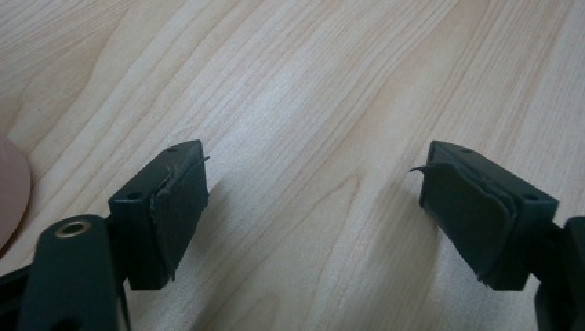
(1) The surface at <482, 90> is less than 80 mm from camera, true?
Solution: no
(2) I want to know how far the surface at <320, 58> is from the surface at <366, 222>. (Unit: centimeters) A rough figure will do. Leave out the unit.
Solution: 7
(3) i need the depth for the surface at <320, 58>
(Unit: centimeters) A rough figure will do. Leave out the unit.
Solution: 13
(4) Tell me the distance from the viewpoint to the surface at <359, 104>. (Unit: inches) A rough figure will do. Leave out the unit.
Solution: 5
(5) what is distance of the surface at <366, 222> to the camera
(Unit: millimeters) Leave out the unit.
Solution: 100
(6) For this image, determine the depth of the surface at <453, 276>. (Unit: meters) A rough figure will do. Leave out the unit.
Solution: 0.09
